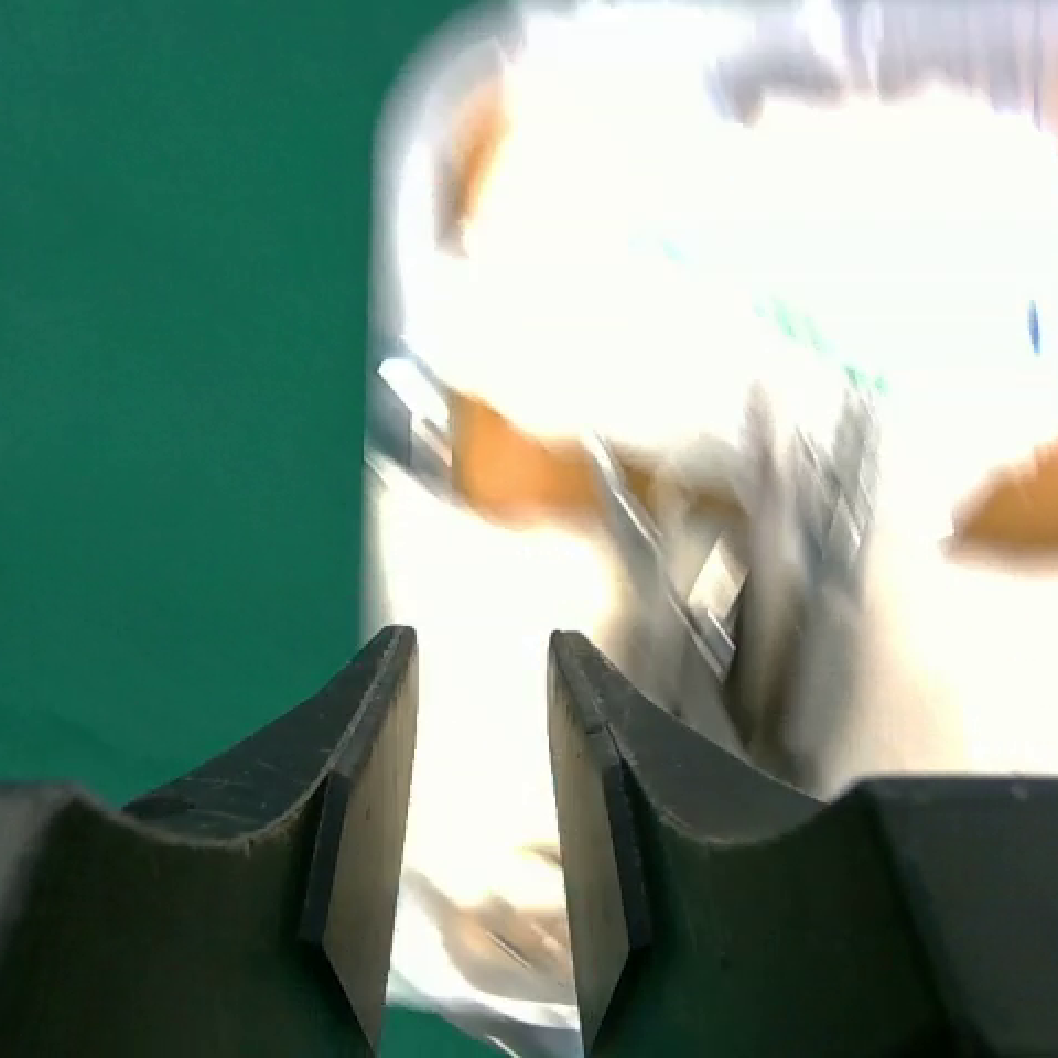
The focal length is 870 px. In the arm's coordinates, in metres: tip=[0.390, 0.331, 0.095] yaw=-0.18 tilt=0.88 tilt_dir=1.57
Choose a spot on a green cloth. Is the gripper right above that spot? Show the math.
Green cloth: at (87, 210)
Where the gripper would land: (524, 602)
Gap right in the picture ≈ -0.132 m
Gap up in the picture ≈ 0.111 m
Picture right, in the arm's axes = (cos(yaw), sin(yaw)) = (cos(-0.18), sin(-0.18)) = (0.984, -0.179)
Picture up, in the arm's axes = (-sin(yaw), cos(yaw)) = (0.179, 0.984)
Move = gap right × picture right + gap up × picture up = -0.132 × (0.984, -0.179) + 0.111 × (0.179, 0.984) = (-0.110, 0.133) m
Target = tip + move = (0.390, 0.331) + (-0.110, 0.133) = (0.280, 0.464) m
Length of the move = √((-0.110)² + 0.133²) = 0.173 m
Lined up (within 0.02 m)? 0.173 ≥ 0.02, so no
